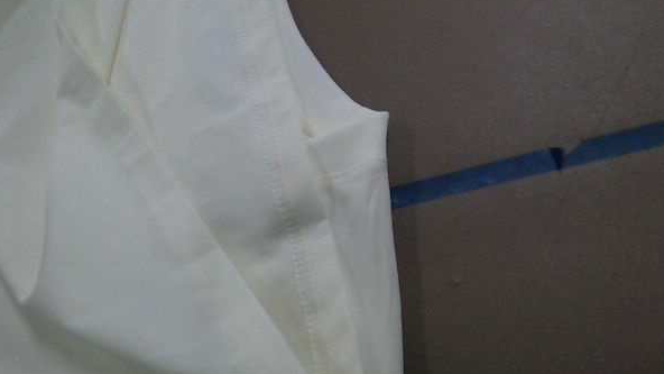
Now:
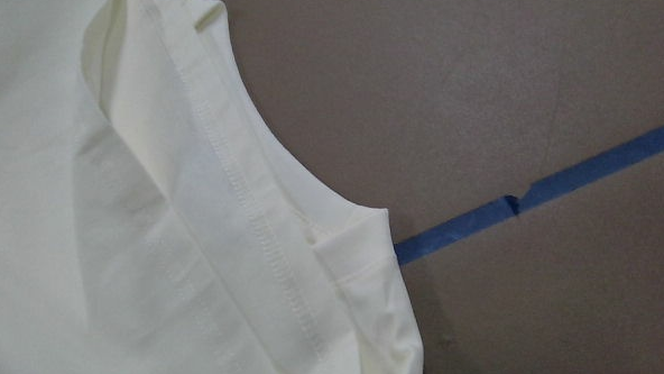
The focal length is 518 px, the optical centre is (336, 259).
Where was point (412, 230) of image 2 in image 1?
[446, 168]
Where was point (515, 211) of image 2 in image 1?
[558, 166]
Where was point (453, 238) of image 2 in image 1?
[487, 182]
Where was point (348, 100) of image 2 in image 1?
[412, 25]
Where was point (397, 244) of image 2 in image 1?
[428, 178]
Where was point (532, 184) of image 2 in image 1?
[583, 141]
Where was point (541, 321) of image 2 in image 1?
[556, 281]
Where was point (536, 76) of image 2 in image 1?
[616, 29]
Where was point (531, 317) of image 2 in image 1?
[547, 275]
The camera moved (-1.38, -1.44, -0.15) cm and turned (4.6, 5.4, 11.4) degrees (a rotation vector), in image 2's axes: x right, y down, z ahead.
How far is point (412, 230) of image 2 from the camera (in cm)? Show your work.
Same point in image 1: (446, 168)
Lens distortion: small
Without the rotation = (446, 168) rotated by (-4.6, -5.4, -11.4) degrees = (380, 196)
Shift in y = 196 − 230 = -34 px
Pixels from centre = 196 − 259 = -63 px
Depth = (focal length × move down − pixels from centre × move ahead) / shift = (518 × (-1.44) − (-63) × (-0.15)) / (-34) = (-745.92 − 9.45) / (-34) = -755.37 / (-34) = 22.2 cm
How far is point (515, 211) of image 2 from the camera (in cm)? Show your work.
Same point in image 1: (558, 166)
Lens distortion: small
Without the rotation = (558, 166) rotated by (-4.6, -5.4, -11.4) degrees = (483, 175)
Shift in y = 175 − 211 = -36 px
Pixels from centre = 175 − 259 = -84 px
Depth = (focal length × move down − pixels from centre × move ahead) / shift = (518 × (-1.44) − (-84) × (-0.15)) / (-36) = (-745.92 − 12.6) / (-36) = -758.52 / (-36) = 21.1 cm
